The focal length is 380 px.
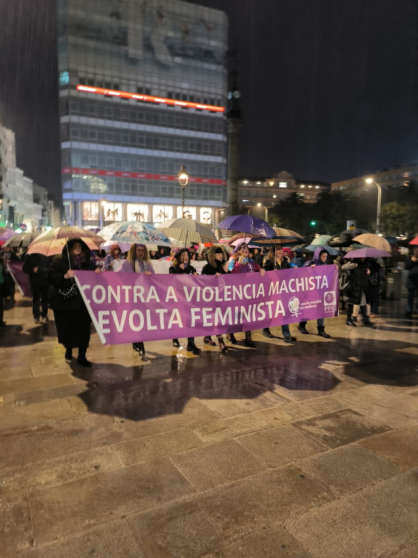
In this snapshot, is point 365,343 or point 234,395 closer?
point 234,395

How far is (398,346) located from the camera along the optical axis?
7.37 metres

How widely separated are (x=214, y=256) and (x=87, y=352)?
113 inches

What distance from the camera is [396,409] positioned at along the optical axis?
176 inches

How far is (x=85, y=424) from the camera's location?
4.02m

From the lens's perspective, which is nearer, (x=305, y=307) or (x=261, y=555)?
(x=261, y=555)

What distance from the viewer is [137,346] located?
646cm

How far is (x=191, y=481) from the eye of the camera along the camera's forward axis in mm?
3074

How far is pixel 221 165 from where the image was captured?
255 ft

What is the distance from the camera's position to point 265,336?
802 centimetres

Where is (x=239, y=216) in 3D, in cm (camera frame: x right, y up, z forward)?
(62, 128, 786)

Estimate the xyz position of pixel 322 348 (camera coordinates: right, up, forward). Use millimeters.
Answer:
(2123, -1293, 7125)

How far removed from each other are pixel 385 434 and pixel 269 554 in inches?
82.3

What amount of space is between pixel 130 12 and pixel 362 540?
9025cm

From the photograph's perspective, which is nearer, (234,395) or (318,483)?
(318,483)

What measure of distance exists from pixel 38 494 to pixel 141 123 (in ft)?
250

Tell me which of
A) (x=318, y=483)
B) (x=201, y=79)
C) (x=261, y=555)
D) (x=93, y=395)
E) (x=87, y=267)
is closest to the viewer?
(x=261, y=555)

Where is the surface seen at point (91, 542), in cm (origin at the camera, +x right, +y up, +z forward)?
(-74, -167, 242)

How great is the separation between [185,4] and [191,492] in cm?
9612

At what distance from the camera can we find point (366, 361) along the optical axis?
6387 millimetres

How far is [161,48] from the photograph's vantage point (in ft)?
249

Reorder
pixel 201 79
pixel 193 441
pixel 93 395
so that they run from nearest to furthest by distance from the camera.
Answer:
1. pixel 193 441
2. pixel 93 395
3. pixel 201 79

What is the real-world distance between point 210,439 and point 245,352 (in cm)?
316
